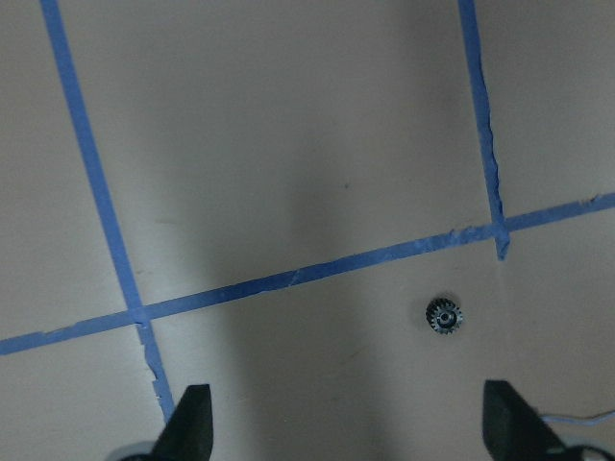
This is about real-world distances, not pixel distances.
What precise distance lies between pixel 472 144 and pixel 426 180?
3.3cm

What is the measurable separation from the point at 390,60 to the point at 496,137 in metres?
0.076

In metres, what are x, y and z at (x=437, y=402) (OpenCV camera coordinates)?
(0.081, 0.111, 0.285)

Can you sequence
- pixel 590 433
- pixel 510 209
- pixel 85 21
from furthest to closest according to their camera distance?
1. pixel 590 433
2. pixel 510 209
3. pixel 85 21

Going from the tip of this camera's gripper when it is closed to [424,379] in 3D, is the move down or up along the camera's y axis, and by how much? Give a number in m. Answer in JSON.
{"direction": "down", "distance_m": 0.037}

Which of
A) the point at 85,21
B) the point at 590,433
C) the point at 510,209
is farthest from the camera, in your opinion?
the point at 590,433

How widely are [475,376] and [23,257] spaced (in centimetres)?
28.3

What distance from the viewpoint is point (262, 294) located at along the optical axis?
0.267m

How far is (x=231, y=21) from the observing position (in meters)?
0.240

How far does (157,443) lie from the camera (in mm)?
112

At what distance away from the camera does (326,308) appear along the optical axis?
0.889ft

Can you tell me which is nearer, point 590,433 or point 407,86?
point 407,86

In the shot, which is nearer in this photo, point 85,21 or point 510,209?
point 85,21

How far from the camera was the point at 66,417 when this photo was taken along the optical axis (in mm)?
274

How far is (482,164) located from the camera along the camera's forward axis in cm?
26.1

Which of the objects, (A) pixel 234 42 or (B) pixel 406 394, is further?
(B) pixel 406 394

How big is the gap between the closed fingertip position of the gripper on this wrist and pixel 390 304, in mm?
119

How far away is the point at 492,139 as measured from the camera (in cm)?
25.9

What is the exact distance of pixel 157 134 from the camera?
0.815ft

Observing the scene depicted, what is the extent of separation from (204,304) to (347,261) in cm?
9.0

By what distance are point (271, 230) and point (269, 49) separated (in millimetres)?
101

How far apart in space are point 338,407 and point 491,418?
0.158 metres

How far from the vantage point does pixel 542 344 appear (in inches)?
11.11

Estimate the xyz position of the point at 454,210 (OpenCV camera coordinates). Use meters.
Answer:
(0.085, -0.011, 0.265)

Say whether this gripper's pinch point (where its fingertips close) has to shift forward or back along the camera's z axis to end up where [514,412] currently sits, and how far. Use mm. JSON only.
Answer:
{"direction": "back", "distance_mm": 37}

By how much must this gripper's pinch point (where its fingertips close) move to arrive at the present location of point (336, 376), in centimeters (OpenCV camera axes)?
(0.4, 3.3, 11.8)

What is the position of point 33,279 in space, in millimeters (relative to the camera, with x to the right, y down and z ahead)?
(-162, 29, 259)
